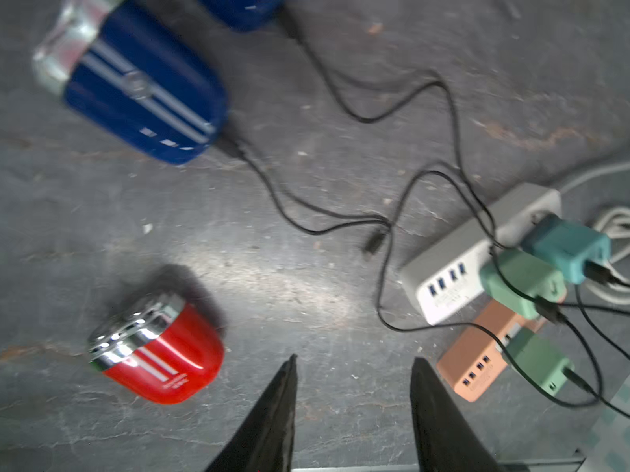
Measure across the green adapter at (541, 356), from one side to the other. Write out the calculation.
Actual span ≈ 3.8 cm
Opposite edges: (526, 375), (552, 344)
Span in the image = √((552 - 526)² + (375 - 344)²) = 40 px
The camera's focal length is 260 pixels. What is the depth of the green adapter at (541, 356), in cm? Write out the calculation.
Depth = focal length · actual span / span in the image = 260 · 3.8 / 40 = 24.7 cm
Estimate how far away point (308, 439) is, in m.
0.270
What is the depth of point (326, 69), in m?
0.172
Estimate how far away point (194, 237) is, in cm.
17.7
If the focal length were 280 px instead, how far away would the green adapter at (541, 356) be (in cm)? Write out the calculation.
Depth = focal length · actual span / span in the image = 280 · 3.8 / 40 = 26.6 cm
